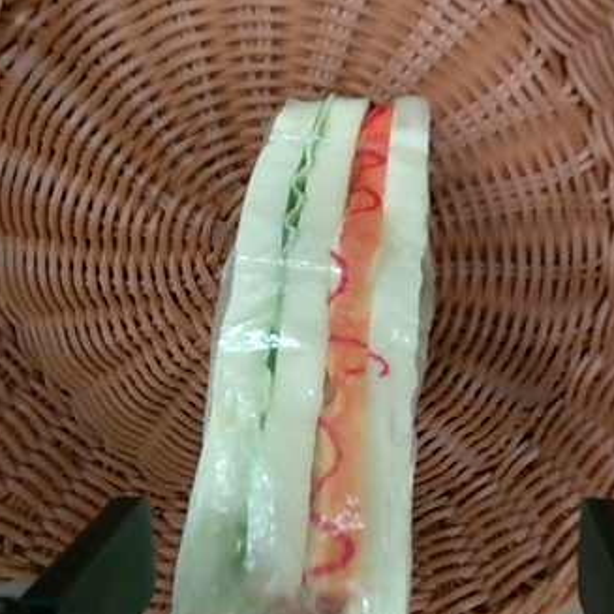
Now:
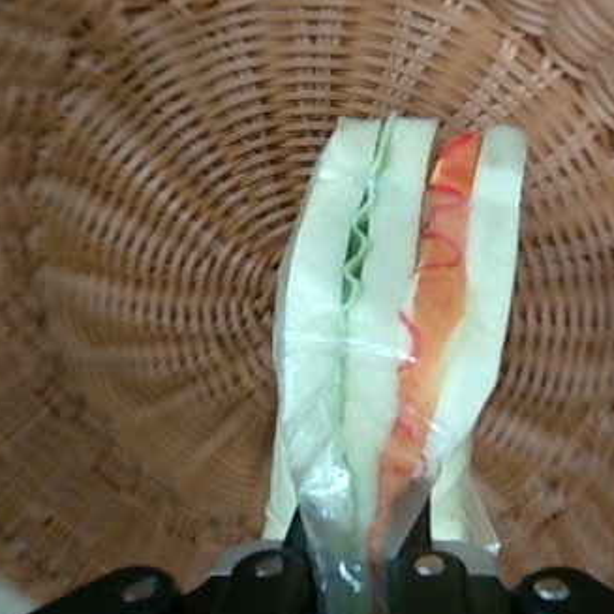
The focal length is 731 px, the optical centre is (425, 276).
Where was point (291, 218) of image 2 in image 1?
[240, 165]
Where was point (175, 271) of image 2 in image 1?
[124, 229]
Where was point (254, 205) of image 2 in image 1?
[200, 154]
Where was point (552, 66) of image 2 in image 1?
out of view
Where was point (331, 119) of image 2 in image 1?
[274, 60]
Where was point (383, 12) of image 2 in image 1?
out of view
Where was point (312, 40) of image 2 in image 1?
out of view
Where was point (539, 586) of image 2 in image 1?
on the gripper
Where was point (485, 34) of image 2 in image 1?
out of view
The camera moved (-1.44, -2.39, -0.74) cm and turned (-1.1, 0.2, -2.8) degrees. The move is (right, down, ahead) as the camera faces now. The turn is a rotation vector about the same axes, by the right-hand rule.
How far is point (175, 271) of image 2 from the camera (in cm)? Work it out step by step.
Match in image 1: (124, 229)
Lens distortion: small
Corrected for the turn = (124, 229) rotated by (1.1, -0.2, 2.8) degrees = (124, 200)
Disparity in y = 200 - 271 = -71 px
Pixels from centre = 200 - 276 = -76 px
Depth = (focal length * move down - pixels from centre * move ahead) / disparity = (731 * (-2.39) - (-76) * (-0.74)) / (-71) = (-1747.09 - 56.24) / (-71) = -1803.33 / (-71) = 25.4 cm
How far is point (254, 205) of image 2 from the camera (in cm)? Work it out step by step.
Match in image 1: (200, 154)
Lens distortion: small
Corrected for the turn = (200, 154) rotated by (1.1, -0.2, 2.8) degrees = (203, 128)
Disparity in y = 128 - 205 = -77 px
Pixels from centre = 128 - 276 = -148 px
Depth = (focal length * move down - pixels from centre * move ahead) / disparity = (731 * (-2.39) - (-148) * (-0.74)) / (-77) = (-1747.09 - 109.52) / (-77) = -1856.61 / (-77) = 24.1 cm
